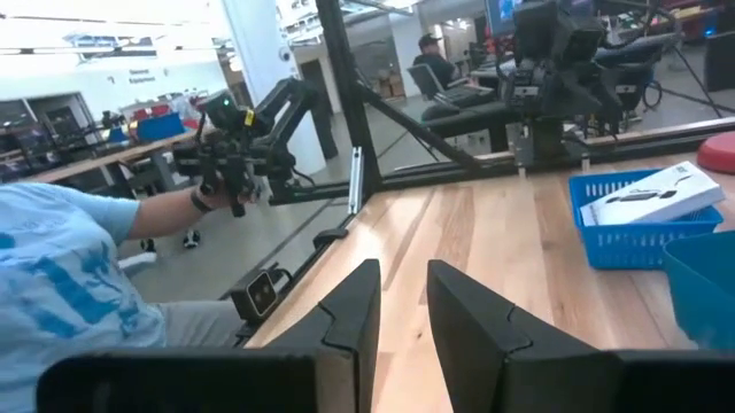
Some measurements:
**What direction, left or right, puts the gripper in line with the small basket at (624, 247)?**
Right.

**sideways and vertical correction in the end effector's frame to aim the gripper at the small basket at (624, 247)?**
Right: 241 mm, then down: 109 mm.

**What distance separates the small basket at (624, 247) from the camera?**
366 mm.

